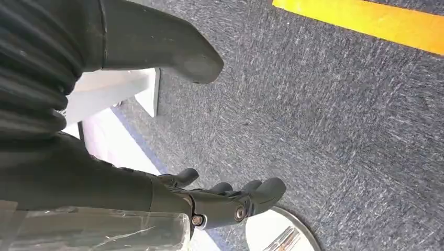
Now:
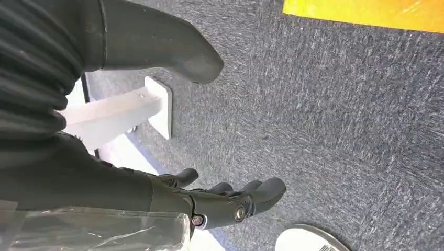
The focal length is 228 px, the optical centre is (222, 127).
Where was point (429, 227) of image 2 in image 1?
[375, 214]
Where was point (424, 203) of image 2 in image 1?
[374, 194]
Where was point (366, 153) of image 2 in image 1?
[332, 147]
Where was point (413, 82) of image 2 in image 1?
[378, 87]
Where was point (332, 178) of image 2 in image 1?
[301, 166]
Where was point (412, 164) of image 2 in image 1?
[369, 159]
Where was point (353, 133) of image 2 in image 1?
[324, 128]
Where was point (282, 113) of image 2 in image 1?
[263, 103]
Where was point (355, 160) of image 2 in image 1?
[322, 152]
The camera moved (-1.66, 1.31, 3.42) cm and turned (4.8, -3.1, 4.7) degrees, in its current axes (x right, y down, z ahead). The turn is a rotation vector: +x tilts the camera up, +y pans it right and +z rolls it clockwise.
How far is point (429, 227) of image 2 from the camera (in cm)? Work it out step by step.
Same point in image 1: (375, 214)
Lens distortion: small
With the camera's turn undone = (375, 214) rotated by (-4.8, 3.1, -4.7) degrees = (408, 226)
Parallax in x = 408 - 429 = -21 px
Pixels from centre = 408 - 222 = 186 px
Depth = (focal length · move right - pixels from centre · move ahead) / parallax = (228 · (-1.66) - 186 · 3.42) / (-21) = (-378.48 - 636.12) / (-21) = -1014.6 / (-21) = 48.3 cm
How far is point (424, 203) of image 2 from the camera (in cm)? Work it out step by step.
Same point in image 1: (374, 194)
Lens distortion: small
With the camera's turn undone = (374, 194) rotated by (-4.8, 3.1, -4.7) degrees = (403, 204)
Parallax in x = 403 - 424 = -21 px
Pixels from centre = 403 - 222 = 181 px
Depth = (focal length · move right - pixels from centre · move ahead) / parallax = (228 · (-1.66) - 181 · 3.42) / (-21) = (-378.48 - 619.02) / (-21) = -997.5 / (-21) = 47.5 cm
